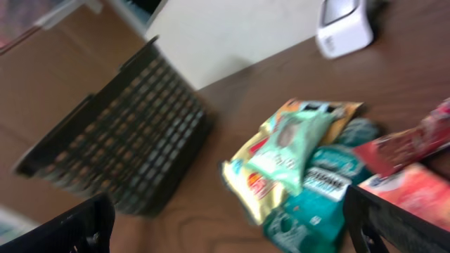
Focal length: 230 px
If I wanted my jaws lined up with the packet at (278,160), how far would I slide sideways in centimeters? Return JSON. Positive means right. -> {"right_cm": 6.7}
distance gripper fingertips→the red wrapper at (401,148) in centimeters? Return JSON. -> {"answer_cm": 19.7}
